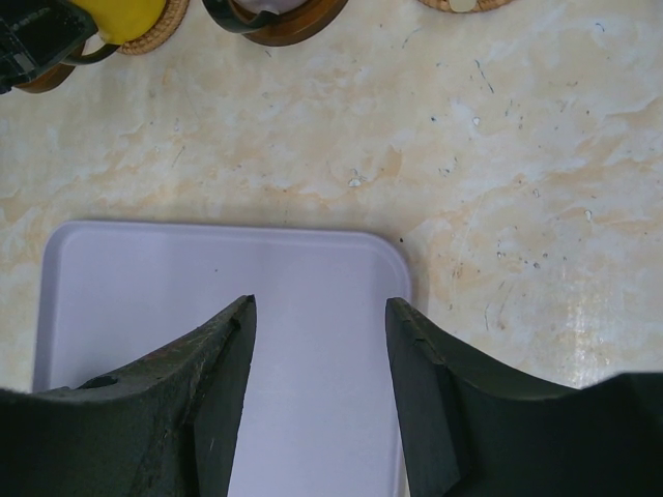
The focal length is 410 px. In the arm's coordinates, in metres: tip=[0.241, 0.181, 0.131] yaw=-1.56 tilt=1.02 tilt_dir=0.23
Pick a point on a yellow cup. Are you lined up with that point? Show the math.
Yellow cup: at (122, 21)
Where the gripper would land if lowered straight down: (384, 303)
Gap right in the image ~ -0.178 m
Gap up in the image ~ 0.199 m
Image right, in the arm's axes = (cos(yaw), sin(yaw)) = (cos(-1.56), sin(-1.56)) = (0.011, -1.000)
Image up, in the arm's axes = (-sin(yaw), cos(yaw)) = (1.000, 0.011)
Move = gap right * image right + gap up * image up = -0.178 * (0.011, -1.000) + 0.199 * (1.000, 0.011) = (0.197, 0.180) m
New position = tip + move = (0.241, 0.181) + (0.197, 0.180) = (0.438, 0.361) m
Length of the move = sqrt(0.197**2 + 0.180**2) = 0.267 m
Lined up (within 0.02 m)? 0.267 >= 0.02, so no
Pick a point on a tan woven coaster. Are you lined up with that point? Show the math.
Tan woven coaster: at (162, 28)
Where the gripper would land if lowered straight down: (384, 303)
Gap right in the image ~ -0.169 m
Gap up in the image ~ 0.212 m
Image right, in the arm's axes = (cos(yaw), sin(yaw)) = (cos(-1.56), sin(-1.56)) = (0.011, -1.000)
Image up, in the arm's axes = (-sin(yaw), cos(yaw)) = (1.000, 0.011)
Move = gap right * image right + gap up * image up = -0.169 * (0.011, -1.000) + 0.212 * (1.000, 0.011) = (0.210, 0.171) m
New position = tip + move = (0.241, 0.181) + (0.210, 0.171) = (0.451, 0.352) m
Length of the move = sqrt(0.210**2 + 0.171**2) = 0.271 m
Lined up (within 0.02 m)? 0.271 >= 0.02, so no
